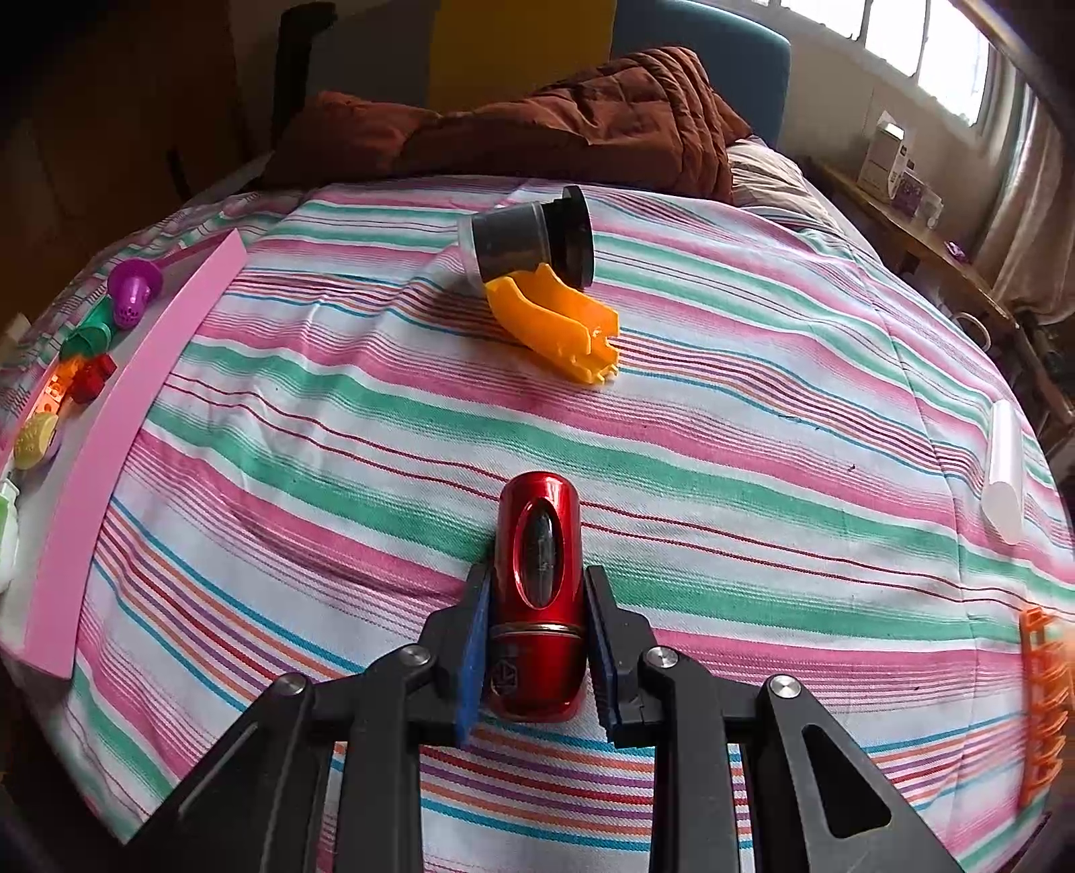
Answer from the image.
The red toy at x=539, y=602 has a width of 2.4 cm.
Of the brown quilt at x=543, y=134 and the red toy at x=539, y=602, the camera is farther from the brown quilt.
